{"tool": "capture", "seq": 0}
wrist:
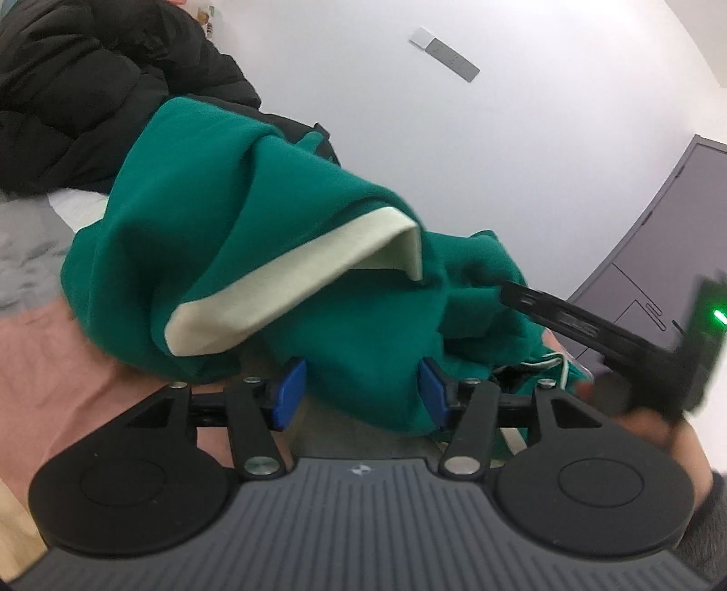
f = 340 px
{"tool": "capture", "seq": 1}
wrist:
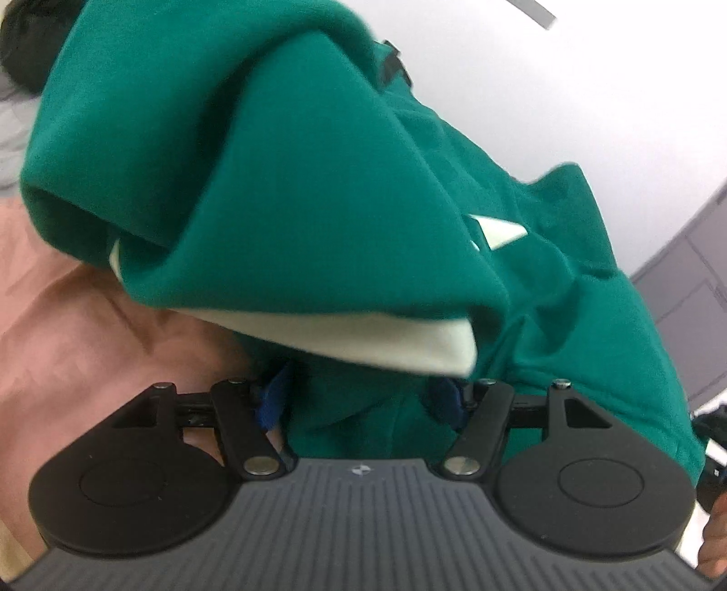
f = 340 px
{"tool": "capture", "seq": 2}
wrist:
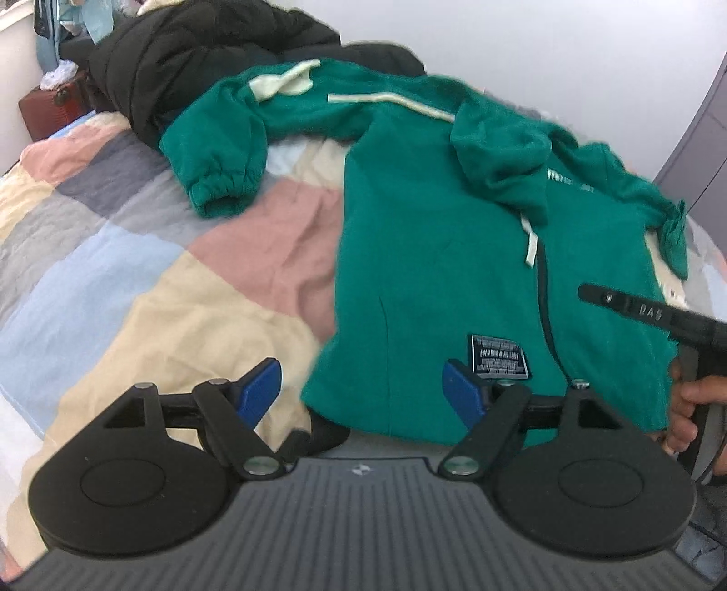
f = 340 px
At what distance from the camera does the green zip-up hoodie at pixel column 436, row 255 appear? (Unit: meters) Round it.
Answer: 0.4 m
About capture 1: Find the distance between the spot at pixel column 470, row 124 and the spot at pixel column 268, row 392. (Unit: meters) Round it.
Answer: 1.6 m
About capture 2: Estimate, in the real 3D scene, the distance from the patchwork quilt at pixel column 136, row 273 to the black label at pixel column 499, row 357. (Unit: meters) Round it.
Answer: 0.4 m
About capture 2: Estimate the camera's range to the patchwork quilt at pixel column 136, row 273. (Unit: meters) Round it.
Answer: 0.3 m
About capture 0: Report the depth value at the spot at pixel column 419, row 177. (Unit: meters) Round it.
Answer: 1.6 m
